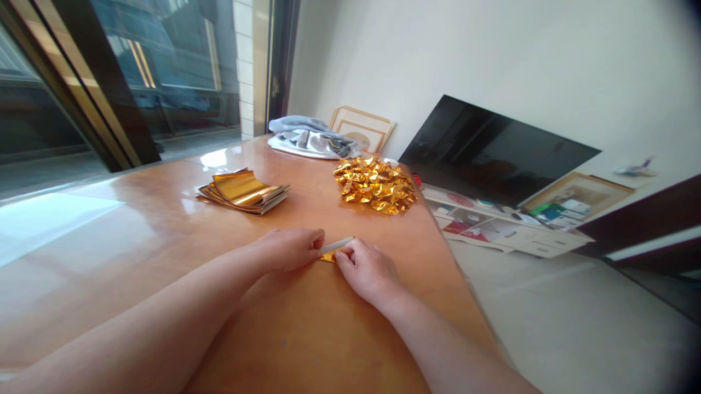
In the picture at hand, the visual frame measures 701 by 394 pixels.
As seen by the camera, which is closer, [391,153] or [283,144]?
[283,144]

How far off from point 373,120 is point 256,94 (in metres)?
0.82

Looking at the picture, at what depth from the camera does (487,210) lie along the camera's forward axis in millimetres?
1530

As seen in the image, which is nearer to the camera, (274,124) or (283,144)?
(283,144)

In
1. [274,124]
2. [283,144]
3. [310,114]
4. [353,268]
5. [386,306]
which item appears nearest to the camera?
[386,306]

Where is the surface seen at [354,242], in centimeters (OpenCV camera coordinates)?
(0.4, 9.6, 31.2)

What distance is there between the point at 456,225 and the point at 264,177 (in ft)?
6.61

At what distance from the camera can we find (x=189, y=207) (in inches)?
13.90

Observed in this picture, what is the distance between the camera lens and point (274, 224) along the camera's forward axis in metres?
0.36

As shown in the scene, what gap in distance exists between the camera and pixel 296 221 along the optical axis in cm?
38.7

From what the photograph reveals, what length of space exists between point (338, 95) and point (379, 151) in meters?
0.62

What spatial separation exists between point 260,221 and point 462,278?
0.46m

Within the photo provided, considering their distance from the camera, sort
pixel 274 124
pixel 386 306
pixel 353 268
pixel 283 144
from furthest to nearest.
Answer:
pixel 274 124 > pixel 283 144 > pixel 353 268 > pixel 386 306

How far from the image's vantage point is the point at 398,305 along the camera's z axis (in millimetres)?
227

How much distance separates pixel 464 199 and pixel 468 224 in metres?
0.56

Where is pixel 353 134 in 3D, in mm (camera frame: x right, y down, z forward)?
(12, -753, 1458)

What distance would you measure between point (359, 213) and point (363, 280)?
0.28m

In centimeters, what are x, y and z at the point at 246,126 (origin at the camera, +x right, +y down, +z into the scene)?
(-77.5, -74.3, 128.7)

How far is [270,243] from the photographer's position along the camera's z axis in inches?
8.64

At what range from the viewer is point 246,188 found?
0.41 m

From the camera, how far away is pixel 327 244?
1.132ft

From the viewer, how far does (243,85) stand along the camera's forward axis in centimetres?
107.8
